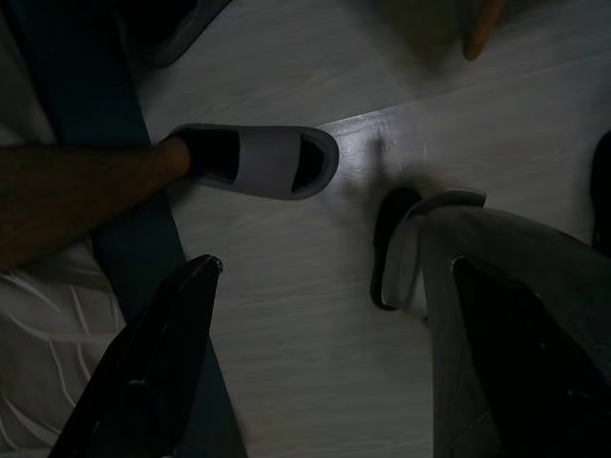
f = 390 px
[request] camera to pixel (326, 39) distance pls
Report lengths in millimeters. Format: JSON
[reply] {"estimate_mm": 546}
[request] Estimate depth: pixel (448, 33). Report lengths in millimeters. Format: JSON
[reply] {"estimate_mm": 525}
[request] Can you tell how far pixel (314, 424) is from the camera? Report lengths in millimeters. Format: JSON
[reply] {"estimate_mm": 664}
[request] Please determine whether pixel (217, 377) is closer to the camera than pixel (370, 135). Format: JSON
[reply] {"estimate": false}
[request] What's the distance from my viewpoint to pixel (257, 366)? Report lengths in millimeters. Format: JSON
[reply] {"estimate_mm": 659}
